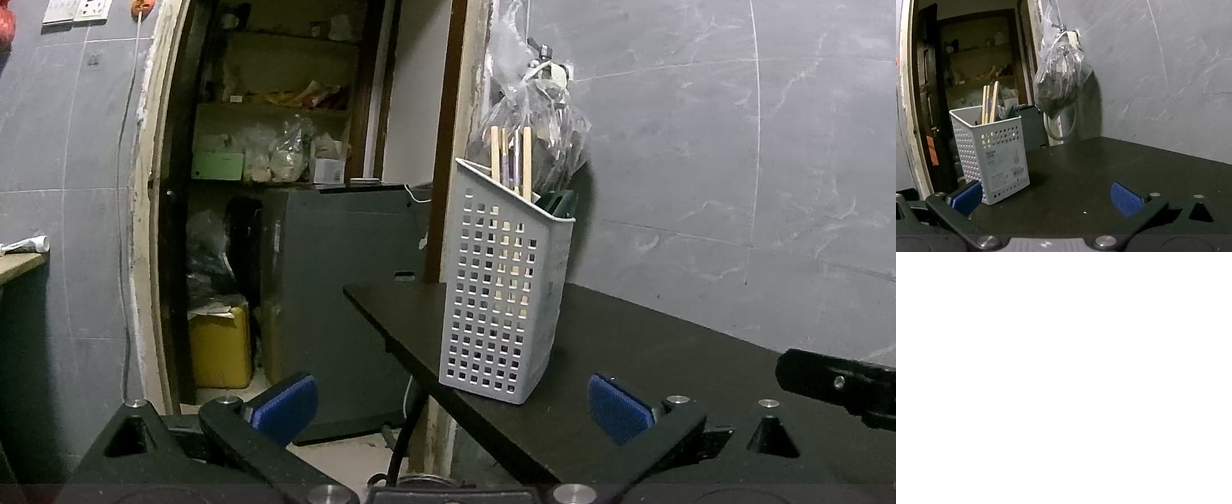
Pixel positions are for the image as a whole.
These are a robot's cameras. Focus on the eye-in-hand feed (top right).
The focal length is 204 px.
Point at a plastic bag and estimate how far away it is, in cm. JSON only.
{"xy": [1057, 80], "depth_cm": 70.2}
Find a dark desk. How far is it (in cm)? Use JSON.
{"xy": [1126, 171], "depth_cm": 40.1}
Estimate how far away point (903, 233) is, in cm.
4.8
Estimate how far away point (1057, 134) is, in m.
1.03
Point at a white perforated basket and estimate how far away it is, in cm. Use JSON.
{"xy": [992, 154], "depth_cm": 33.6}
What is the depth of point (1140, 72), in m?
0.53
